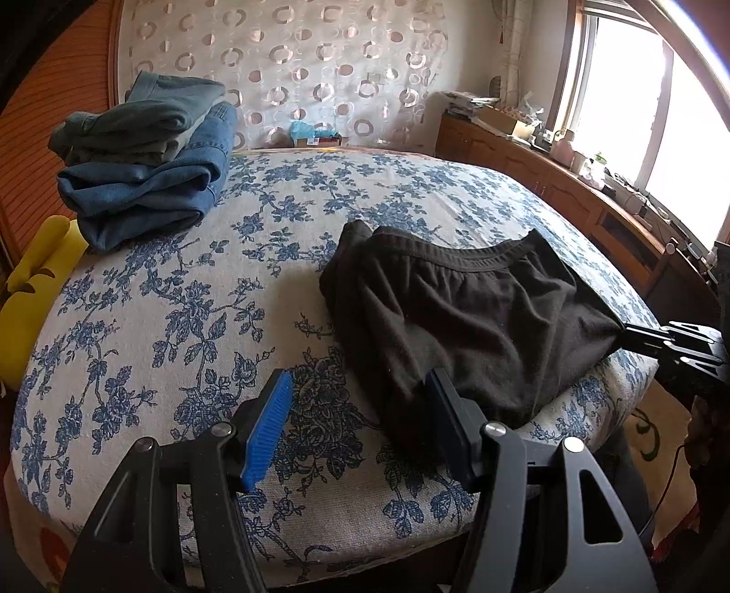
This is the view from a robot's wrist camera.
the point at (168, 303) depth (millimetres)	151
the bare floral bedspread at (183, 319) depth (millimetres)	144
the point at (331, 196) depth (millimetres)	271
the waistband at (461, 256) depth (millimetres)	177
